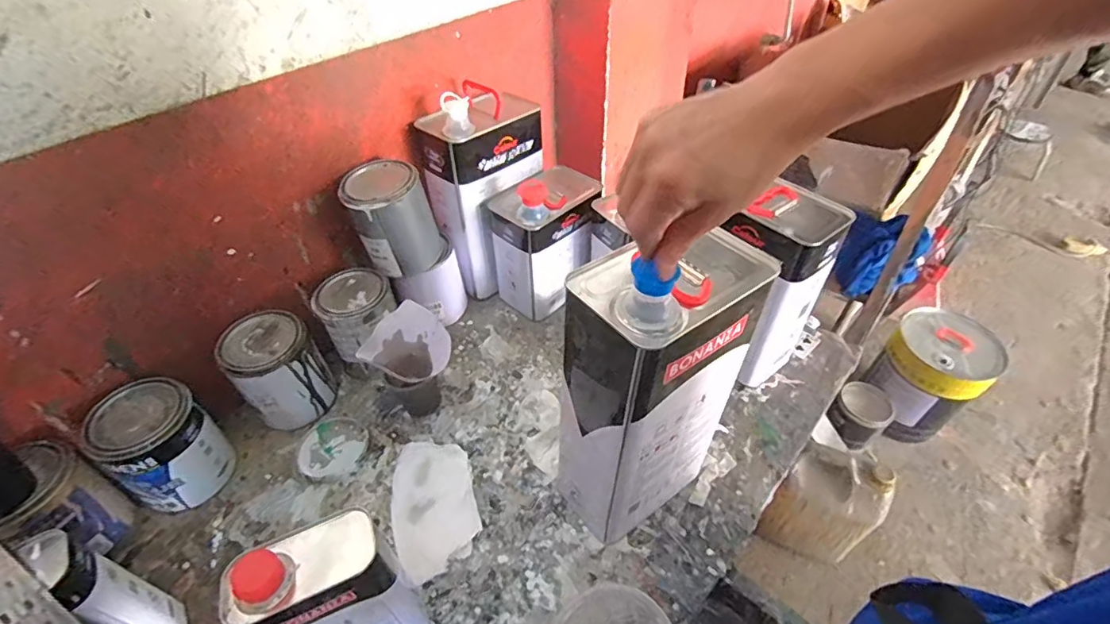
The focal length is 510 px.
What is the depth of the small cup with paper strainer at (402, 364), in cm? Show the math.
Edges: (373, 328), (441, 400)
Actual size ≈ 13.8 cm
Size in the image = √((441 - 373)² + (400 - 328)²) = 99 px
Depth = focal length × actual size / size in the image = 510 × 13.8 / 99 = 71.1 cm
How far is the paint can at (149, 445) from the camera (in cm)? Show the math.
Edges: (113, 390), (201, 505)
Actual size ≈ 17.4 cm
Size in the image = √((201 - 113)² + (505 - 390)²) = 145 px
Depth = focal length × actual size / size in the image = 510 × 17.4 / 145 = 61.2 cm
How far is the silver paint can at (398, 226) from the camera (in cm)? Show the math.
Edges: (369, 161), (415, 275)
Actual size ≈ 17.7 cm
Size in the image = √((415 - 369)² + (275 - 161)²) = 123 px
Depth = focal length × actual size / size in the image = 510 × 17.7 / 123 = 73.4 cm
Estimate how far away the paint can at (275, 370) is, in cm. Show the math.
Edges: (245, 316), (307, 426)
Actual size ≈ 17.1 cm
Size in the image = √((307 - 245)² + (426 - 316)²) = 126 px
Depth = focal length × actual size / size in the image = 510 × 17.1 / 126 = 69.2 cm
